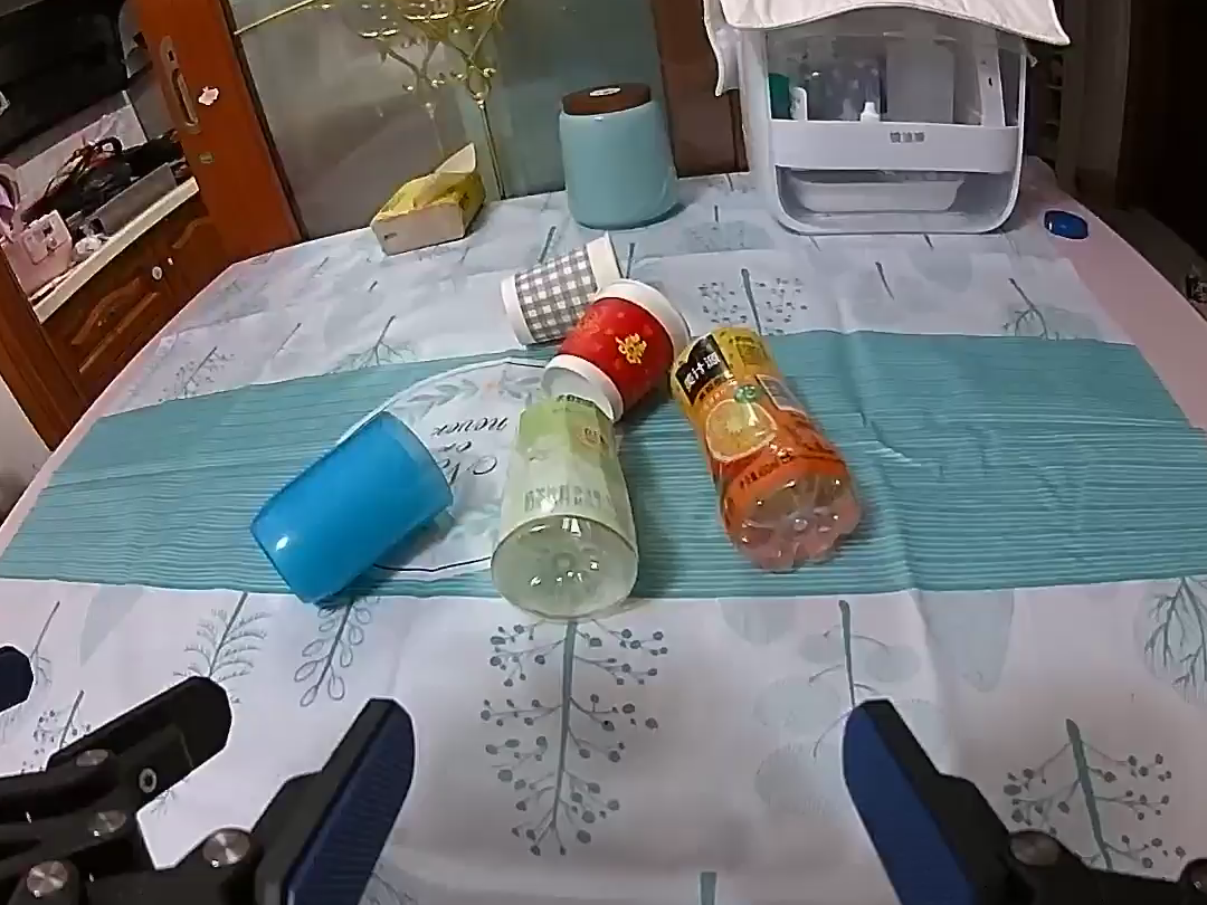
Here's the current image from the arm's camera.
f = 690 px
- will need to grip the orange juice bottle at 783,484, how wide is it
Round it.
- Approximately 2 inches.
- Find the true width of the pale green bottle at 567,554. Round it.
- Close to 2 inches.
- How long is it, the pale green bottle at 567,554? Round it.
- 4 inches.
- Which has the larger depth value, the orange juice bottle at 783,484 or the red paper cup at 623,348?
- That would be the red paper cup.
- The red paper cup at 623,348 and the blue plastic cup at 361,498: distance? Round it.
- About 7 inches, straight-line.
